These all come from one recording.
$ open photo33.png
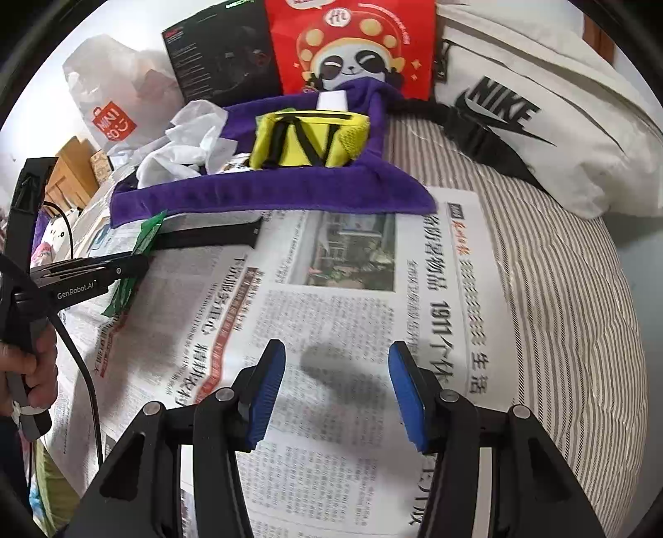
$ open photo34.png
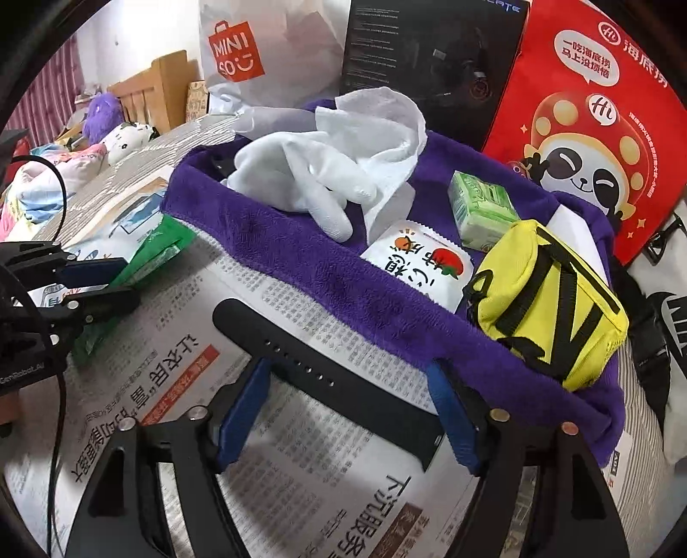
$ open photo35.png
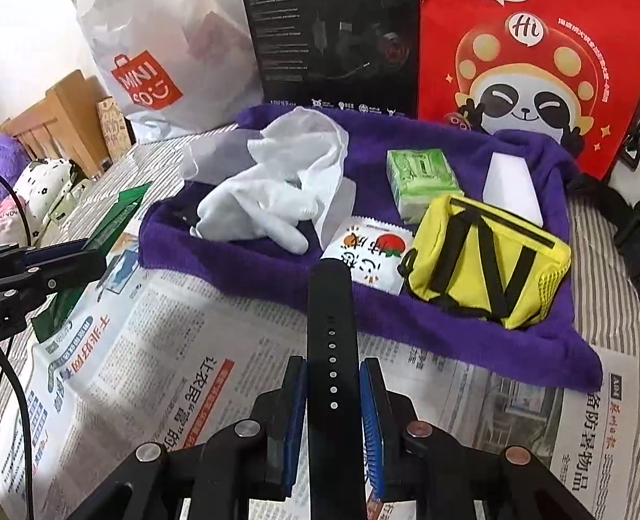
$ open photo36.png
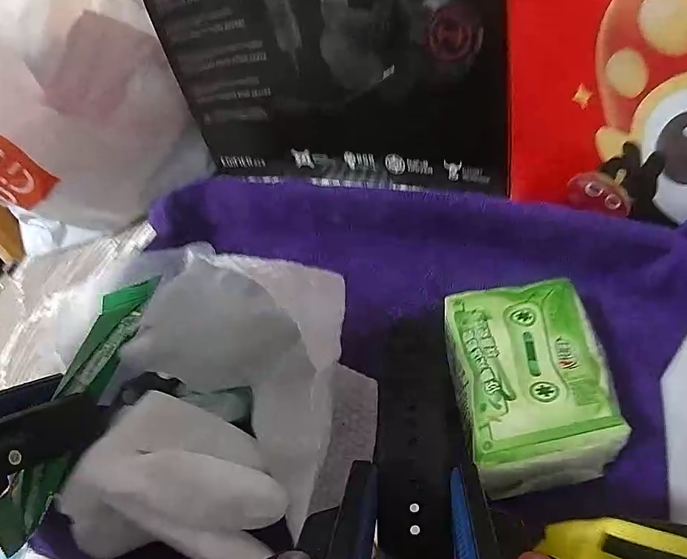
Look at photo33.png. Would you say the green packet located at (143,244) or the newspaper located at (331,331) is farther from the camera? the green packet
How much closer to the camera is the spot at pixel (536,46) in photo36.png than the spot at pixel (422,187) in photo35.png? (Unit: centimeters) 8.1cm
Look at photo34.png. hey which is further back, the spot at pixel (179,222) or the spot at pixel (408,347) the spot at pixel (179,222)
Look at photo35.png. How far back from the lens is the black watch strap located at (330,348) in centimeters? approx. 12.7cm
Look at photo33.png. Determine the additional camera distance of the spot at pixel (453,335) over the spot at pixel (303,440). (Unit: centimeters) approx. 2.8cm
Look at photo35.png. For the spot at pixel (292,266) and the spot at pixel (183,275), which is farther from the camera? the spot at pixel (183,275)
